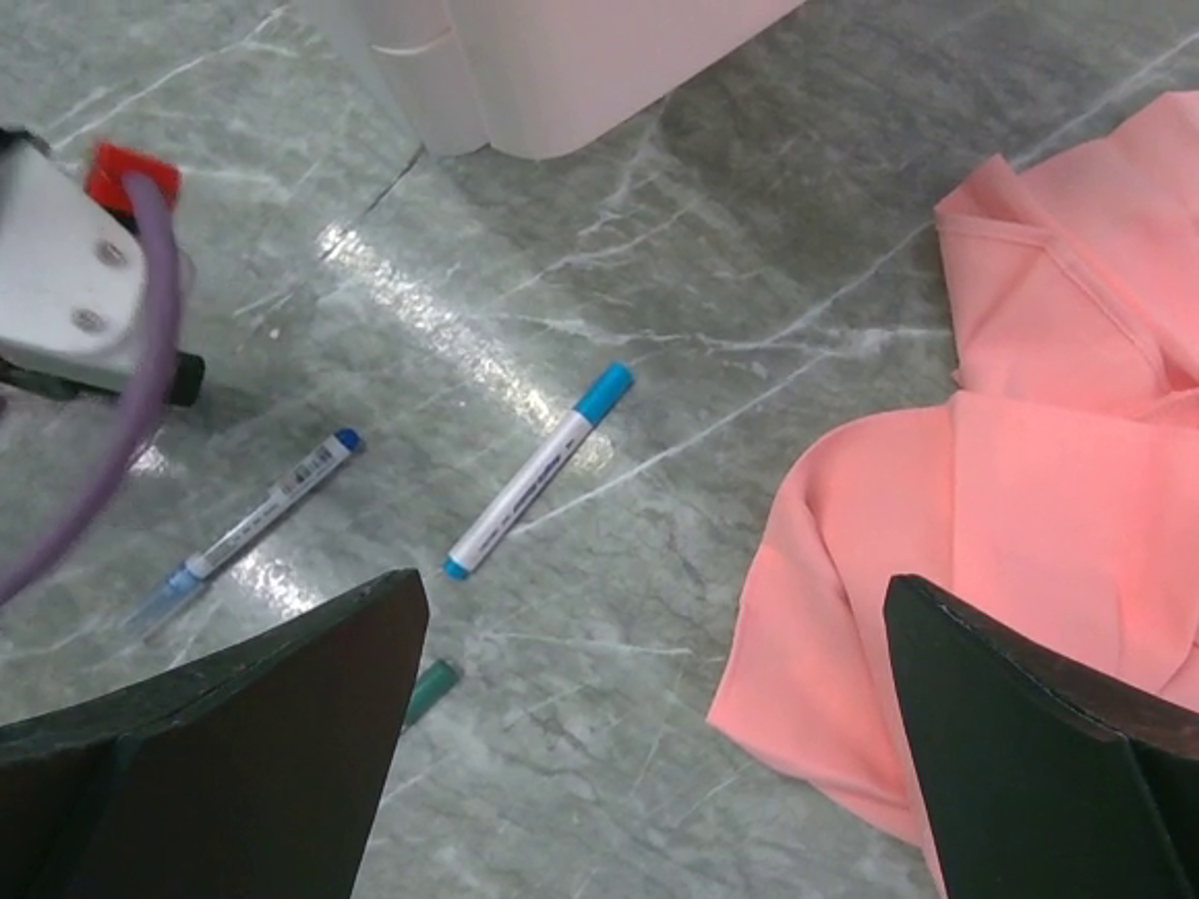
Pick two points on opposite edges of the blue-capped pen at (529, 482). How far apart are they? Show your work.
Real size ≈ 12.3 cm
Opposite edges: (451, 574), (628, 368)
Size in the image = sqrt((628 - 451)^2 + (574 - 368)^2) = 272 px
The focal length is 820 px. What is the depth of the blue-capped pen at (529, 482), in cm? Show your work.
Depth = focal length * real size / size in the image = 820 * 12.3 / 272 = 37.1 cm
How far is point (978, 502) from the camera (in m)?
0.334
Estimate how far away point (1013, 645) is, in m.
0.105
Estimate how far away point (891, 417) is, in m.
0.362
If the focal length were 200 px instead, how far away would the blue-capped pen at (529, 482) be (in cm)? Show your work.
Depth = focal length * real size / size in the image = 200 * 12.3 / 272 = 9.0 cm
